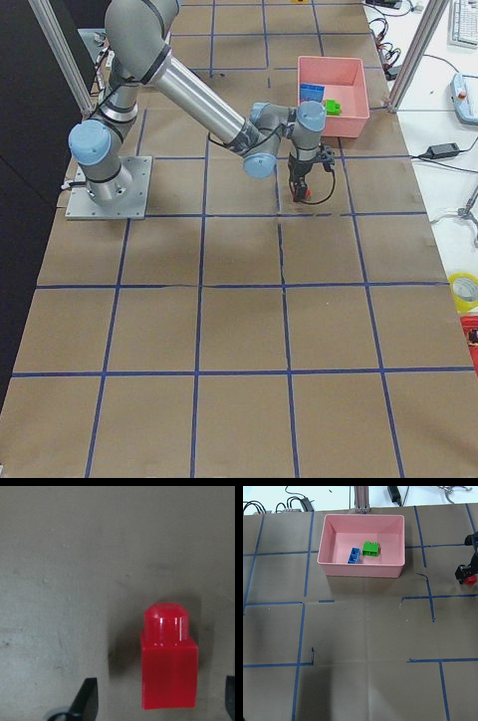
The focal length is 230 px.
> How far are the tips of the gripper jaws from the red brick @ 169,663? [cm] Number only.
3.8
